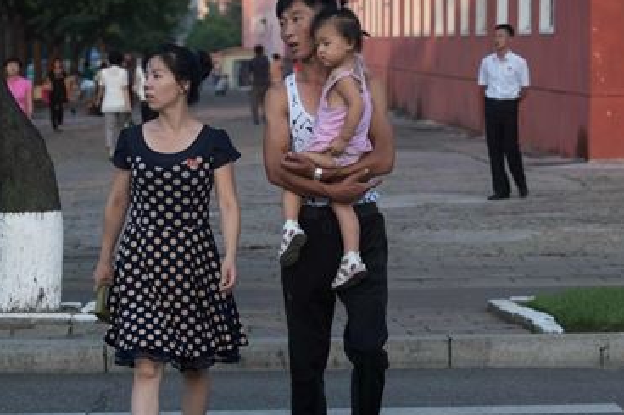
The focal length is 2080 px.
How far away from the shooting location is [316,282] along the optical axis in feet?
25.1

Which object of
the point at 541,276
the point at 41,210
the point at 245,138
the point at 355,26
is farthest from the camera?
the point at 245,138

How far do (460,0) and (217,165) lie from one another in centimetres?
3792

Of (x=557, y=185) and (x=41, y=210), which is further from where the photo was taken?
(x=557, y=185)

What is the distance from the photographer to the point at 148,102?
7676 mm

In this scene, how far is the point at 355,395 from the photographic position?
7782mm

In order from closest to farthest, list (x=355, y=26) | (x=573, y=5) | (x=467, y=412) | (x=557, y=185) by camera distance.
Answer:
(x=355, y=26), (x=467, y=412), (x=557, y=185), (x=573, y=5)

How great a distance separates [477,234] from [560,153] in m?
12.3

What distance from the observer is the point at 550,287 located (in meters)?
15.0

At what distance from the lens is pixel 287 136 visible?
7.65 metres

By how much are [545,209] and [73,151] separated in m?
18.2

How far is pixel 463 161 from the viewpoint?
102ft

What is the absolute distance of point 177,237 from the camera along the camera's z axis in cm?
769

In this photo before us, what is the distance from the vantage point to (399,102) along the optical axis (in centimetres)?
5734

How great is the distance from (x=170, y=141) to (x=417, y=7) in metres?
45.9

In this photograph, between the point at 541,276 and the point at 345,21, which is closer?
the point at 345,21

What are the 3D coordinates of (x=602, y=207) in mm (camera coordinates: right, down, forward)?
(2981, 0, 21401)

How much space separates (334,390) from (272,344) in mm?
965

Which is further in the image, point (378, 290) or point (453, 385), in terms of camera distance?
point (453, 385)

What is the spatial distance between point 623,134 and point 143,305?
2162 centimetres

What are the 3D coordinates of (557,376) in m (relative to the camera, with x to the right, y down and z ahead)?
(1.31, 0.90, 11.13)

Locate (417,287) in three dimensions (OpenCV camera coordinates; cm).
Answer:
(76, 57, 1504)

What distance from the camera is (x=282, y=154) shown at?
7619 millimetres
